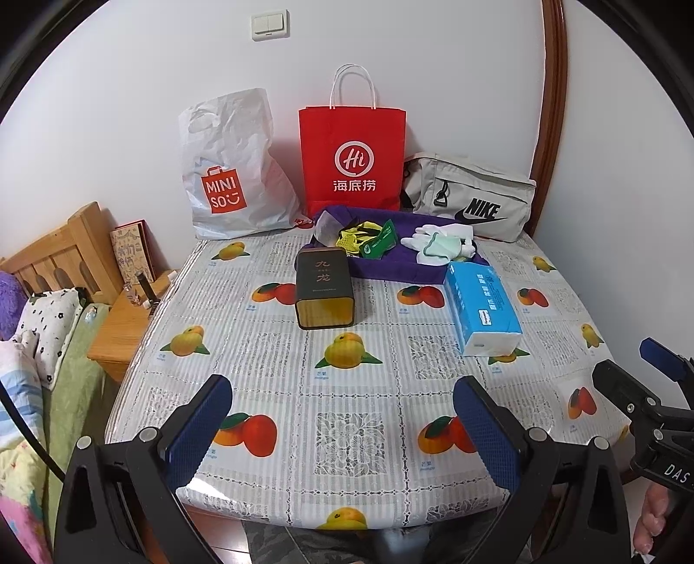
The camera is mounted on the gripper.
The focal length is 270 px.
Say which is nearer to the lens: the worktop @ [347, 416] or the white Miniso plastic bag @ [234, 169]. Closer: the worktop
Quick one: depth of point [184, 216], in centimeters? Maybe 68.2 centimeters.
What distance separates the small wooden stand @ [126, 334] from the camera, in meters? Its depth is about 0.576 meters.
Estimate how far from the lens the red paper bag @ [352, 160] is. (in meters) Somewhere near 0.523 meters.
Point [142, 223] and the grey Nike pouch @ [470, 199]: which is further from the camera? point [142, 223]
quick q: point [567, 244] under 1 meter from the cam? Yep
